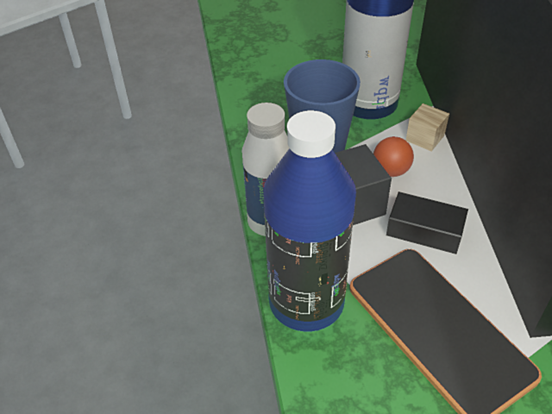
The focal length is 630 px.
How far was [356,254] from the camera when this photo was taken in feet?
1.846

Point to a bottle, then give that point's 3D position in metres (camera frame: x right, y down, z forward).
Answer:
(309,226), at (0.022, 0.013, 0.416)

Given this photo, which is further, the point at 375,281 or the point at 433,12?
the point at 433,12

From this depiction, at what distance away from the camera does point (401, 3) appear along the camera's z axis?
594 millimetres

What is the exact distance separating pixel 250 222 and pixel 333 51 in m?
0.307

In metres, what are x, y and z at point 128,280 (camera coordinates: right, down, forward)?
(-0.386, 0.193, 1.650)

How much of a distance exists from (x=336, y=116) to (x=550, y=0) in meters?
0.206

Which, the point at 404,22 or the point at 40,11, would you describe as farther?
the point at 40,11

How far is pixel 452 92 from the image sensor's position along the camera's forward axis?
0.638 m

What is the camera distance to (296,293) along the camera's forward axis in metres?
0.474

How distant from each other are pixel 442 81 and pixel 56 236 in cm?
136.7

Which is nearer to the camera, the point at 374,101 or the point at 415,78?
the point at 374,101

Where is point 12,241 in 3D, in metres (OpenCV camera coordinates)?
(-0.734, 0.095, 1.751)

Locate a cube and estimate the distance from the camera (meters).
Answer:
(427, 127), 0.637 meters

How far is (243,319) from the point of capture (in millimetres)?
1561

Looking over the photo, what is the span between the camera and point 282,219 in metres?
0.420

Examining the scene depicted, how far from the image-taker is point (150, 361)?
148.7cm

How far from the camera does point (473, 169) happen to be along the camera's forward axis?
1.952ft

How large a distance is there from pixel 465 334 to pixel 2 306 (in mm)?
1402
